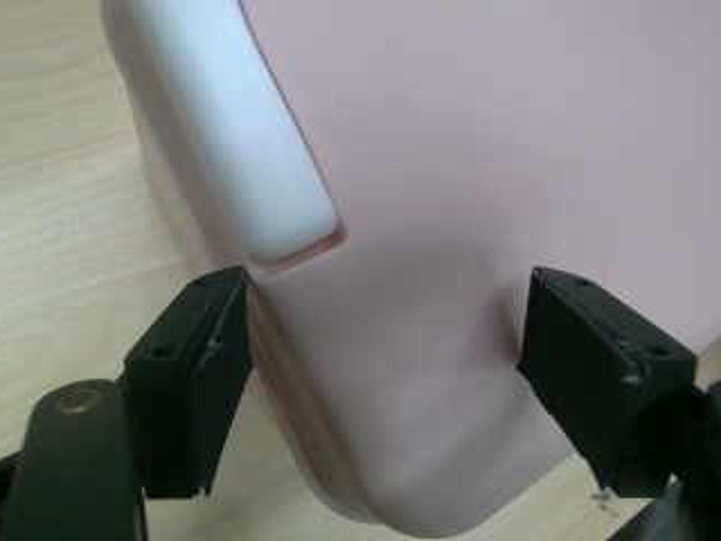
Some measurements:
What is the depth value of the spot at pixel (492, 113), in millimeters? About 119 millimeters.
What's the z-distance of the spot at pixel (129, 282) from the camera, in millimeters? Its depth is about 219 millimeters.
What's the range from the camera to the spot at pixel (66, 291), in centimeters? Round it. 21 centimeters from the camera.
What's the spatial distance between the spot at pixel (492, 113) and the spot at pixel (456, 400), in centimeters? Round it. Straight line: 7 centimeters.
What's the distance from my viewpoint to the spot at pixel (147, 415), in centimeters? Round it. Around 7 centimeters.
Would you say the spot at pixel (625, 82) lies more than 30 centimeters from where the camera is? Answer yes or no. No.
